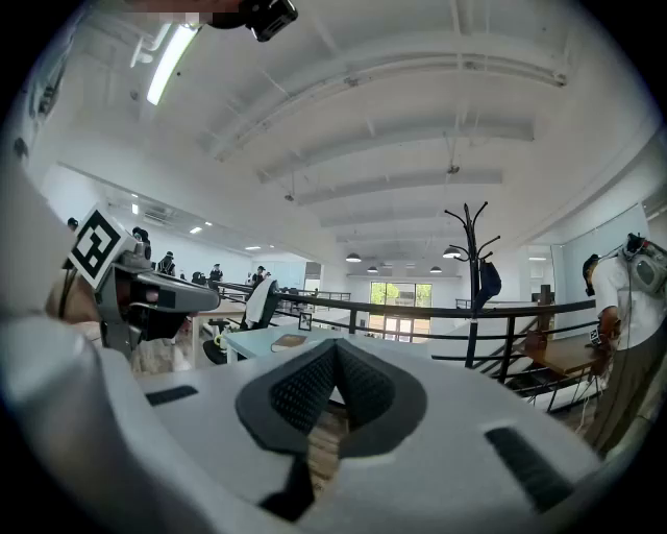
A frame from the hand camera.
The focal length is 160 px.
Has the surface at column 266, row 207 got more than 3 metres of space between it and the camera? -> yep
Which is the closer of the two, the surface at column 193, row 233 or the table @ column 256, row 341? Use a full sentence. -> Comparing how far the surface at column 193, row 233 and the table @ column 256, row 341 are from the camera, the nearer is the table @ column 256, row 341.
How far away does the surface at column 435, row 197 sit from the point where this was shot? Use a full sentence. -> The distance between the lens and the surface at column 435, row 197 is 3.63 metres.
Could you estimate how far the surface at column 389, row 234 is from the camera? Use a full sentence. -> In this image, the depth of the surface at column 389, row 234 is roughly 5.87 metres.
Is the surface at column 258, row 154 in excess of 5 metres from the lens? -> nope
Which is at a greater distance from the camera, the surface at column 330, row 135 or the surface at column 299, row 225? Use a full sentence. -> Out of the surface at column 330, row 135 and the surface at column 299, row 225, the one further from the camera is the surface at column 299, row 225.
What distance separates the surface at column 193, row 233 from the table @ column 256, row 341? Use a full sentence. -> The surface at column 193, row 233 and the table @ column 256, row 341 are 6.88 metres apart.
